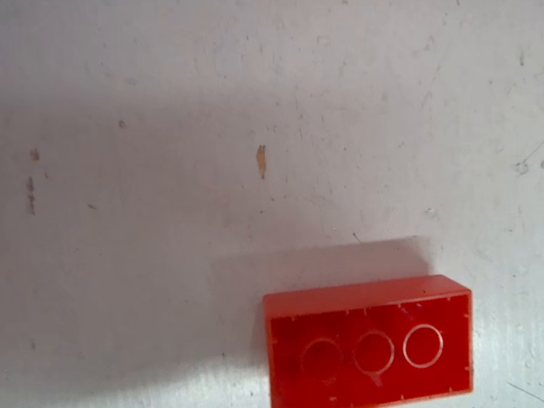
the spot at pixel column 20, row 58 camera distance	130 mm
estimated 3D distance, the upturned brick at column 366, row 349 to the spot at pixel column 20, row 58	129 mm
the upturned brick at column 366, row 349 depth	123 mm
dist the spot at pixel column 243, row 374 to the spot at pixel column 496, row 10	146 mm
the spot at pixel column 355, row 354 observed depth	121 mm
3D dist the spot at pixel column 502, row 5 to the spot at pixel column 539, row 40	19 mm
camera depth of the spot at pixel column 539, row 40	139 mm
